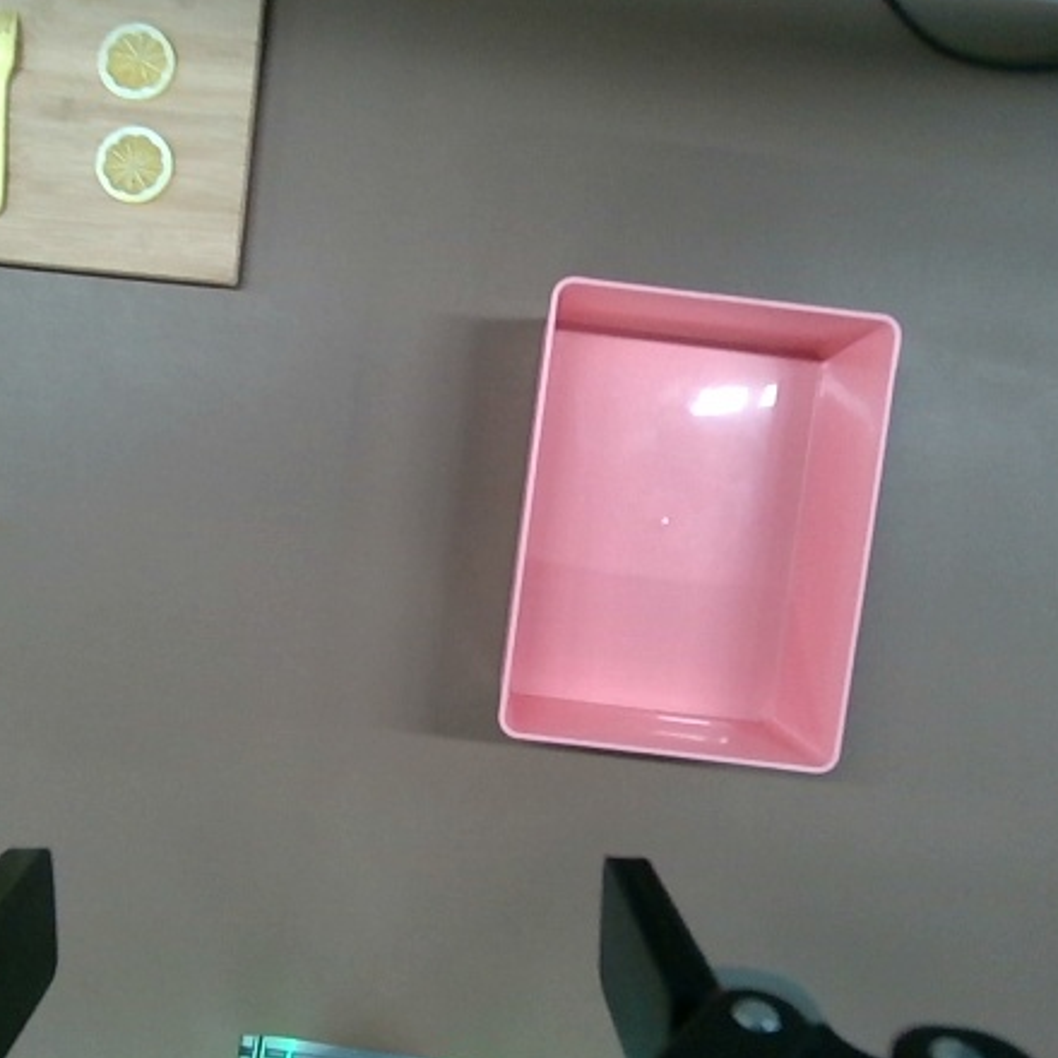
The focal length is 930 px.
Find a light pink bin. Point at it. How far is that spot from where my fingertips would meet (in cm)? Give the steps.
Where the fingertips would meet: at (336, 873), depth: about 16.4 cm
Light pink bin: at (710, 424), depth: about 73.1 cm
Forward = object depth - fingertip depth = 73.1 - 16.4 = 56.7 cm
Right of the fingertips: about 25.7 cm
Down from the fingertips: about -14.7 cm
Distance = sqrt(forward^2 + right^2 + down^2) = sqrt(56.7^2 + 25.7^2 + (-14.7)^2) = 64.0 cm
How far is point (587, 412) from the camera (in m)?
0.73
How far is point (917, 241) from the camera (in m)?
0.72
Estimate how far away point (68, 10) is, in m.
0.72
